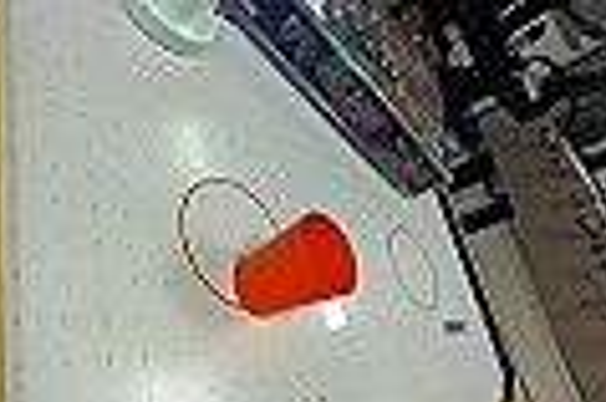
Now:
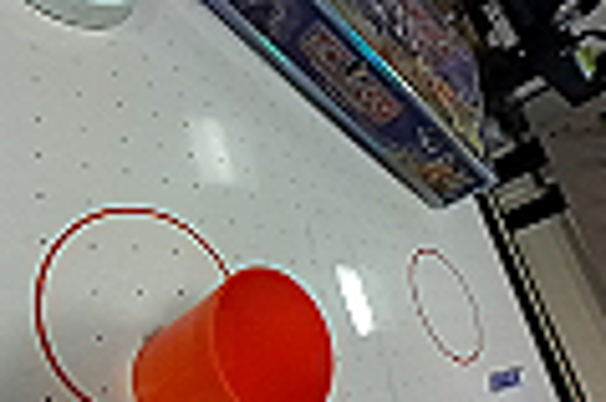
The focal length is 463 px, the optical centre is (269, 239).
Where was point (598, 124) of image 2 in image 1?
[540, 140]
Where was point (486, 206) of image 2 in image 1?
[444, 201]
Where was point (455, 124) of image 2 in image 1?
[424, 135]
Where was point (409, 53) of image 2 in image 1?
[391, 79]
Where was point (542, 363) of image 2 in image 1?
[481, 320]
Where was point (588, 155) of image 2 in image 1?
[531, 167]
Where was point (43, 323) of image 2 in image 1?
[186, 242]
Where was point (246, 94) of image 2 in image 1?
[279, 105]
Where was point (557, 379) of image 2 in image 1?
[493, 332]
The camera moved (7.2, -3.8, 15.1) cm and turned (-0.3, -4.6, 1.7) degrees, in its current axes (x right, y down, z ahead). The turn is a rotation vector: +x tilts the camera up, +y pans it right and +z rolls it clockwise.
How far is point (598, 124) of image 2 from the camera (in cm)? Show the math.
Match in image 1: (540, 140)
Lens distortion: small
Without the rotation = (540, 140) rotated by (0.3, 4.6, -1.7) degrees = (590, 123)
Parallax in x = 590 - 598 = -8 px, too small to triangulate
Depth ≈ 191.8 cm
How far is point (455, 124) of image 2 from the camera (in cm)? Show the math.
Match in image 1: (424, 135)
Lens distortion: small
Without the rotation = (424, 135) rotated by (0.3, 4.6, -1.7) degrees = (463, 124)
Parallax in x = 463 - 455 = 8 px, too small to triangulate
Depth ≈ 50.6 cm
